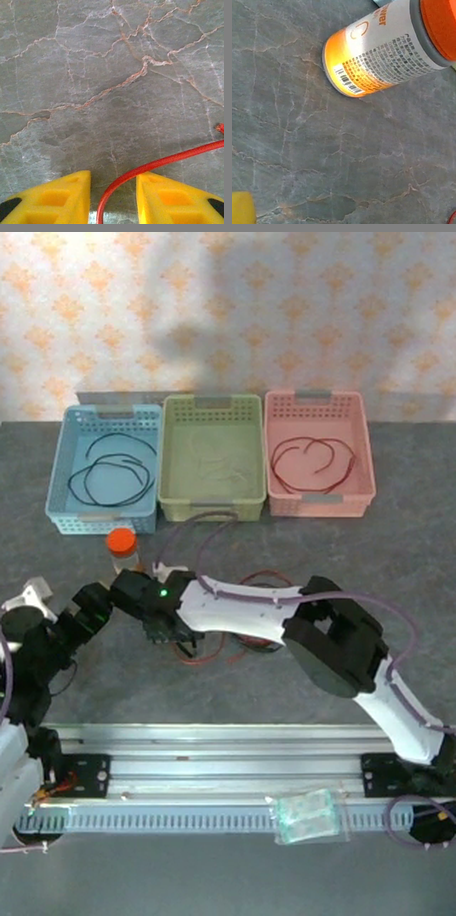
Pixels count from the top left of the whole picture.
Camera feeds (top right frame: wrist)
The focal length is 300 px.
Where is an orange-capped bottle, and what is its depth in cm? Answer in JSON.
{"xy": [407, 36], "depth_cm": 17.3}
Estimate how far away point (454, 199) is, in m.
0.32
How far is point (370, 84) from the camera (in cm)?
20.9
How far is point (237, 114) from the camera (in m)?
0.17
